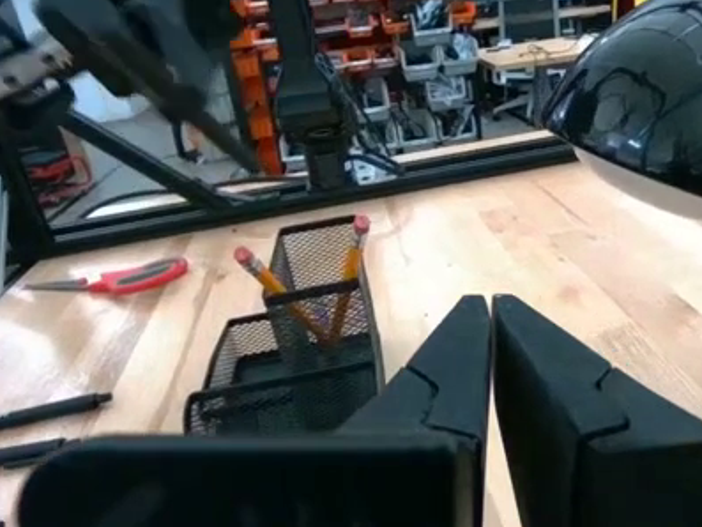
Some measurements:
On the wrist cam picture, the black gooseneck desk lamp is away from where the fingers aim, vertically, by 0.021 m up.
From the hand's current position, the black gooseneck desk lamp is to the right.
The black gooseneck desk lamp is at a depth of 0.211 m.
